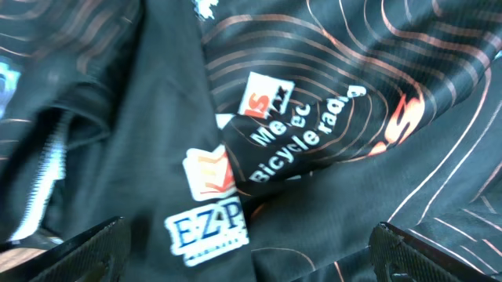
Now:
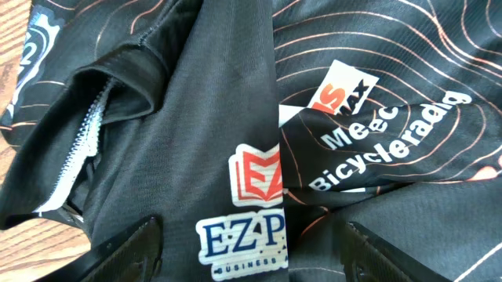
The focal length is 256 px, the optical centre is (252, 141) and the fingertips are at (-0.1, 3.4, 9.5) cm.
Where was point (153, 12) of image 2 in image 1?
[100, 54]
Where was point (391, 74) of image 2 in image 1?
[305, 78]
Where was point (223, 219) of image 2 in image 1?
[188, 214]
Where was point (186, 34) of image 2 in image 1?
[128, 66]
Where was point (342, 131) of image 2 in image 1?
[266, 130]
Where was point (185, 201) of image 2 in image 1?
[153, 203]
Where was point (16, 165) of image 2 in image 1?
out of view
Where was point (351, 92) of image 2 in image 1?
[274, 97]
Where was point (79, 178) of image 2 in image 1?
[50, 201]
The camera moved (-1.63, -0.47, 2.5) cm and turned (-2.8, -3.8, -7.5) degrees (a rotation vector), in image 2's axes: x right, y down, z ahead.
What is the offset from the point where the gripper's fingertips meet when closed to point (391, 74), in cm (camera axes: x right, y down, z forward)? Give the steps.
Match in image 1: (305, 78)
Lens distortion: small
Corrected for the turn = (305, 78) rotated by (2.8, 3.8, 7.5) degrees = (333, 72)
Disparity in x = 333 - 391 = -58 px
Pixels from centre = 333 - 252 = 81 px
Depth = (focal length * move right - pixels from centre * move ahead) / disparity = (256 * (-1.63) - 81 * 2.5) / (-58) = (-417.28 - 202.5) / (-58) = -619.78 / (-58) = 10.7 cm
Right of the camera = (x - centre x) * depth / focal length = (391 - 252) * 10.7 / 256 = 5.8 cm
Down from the camera = (y - centre y) * depth / focal length = (74 - 141) * 10.7 / 256 = -2.8 cm
From the fingertips = (right, down, depth) - fingertips = (5.8, -2.8, 10.7) - (-0.1, 3.4, 9.5) = (5.9, -6.2, 1.2) cm
Would the fingertips close on that exact spot? no
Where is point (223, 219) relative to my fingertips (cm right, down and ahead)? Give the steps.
Match in image 1: (188, 214)
Lens distortion: small
Corrected for the turn = (188, 214) rotated by (2.8, 3.8, 7.5) degrees = (198, 192)
Disparity in y = 192 - 219 = -27 px
Pixels from centre = 192 - 141 = 51 px
Depth = (focal length * move down - pixels from centre * move ahead) / disparity = (256 * (-0.47) - 51 * 2.5) / (-27) = (-120.32 - 127.5) / (-27) = -247.82 / (-27) = 9.2 cm
Right of the camera = (x - centre x) * depth / focal length = (223 - 252) * 9.2 / 256 = -1.0 cm
Down from the camera = (y - centre y) * depth / focal length = (219 - 141) * 9.2 / 256 = 2.8 cm
From the fingertips = (right, down, depth) - fingertips = (-1.0, 2.8, 9.2) - (-0.1, 3.4, 9.5) = (-0.9, -0.6, -0.3) cm
Would the fingertips close on that exact spot? yes
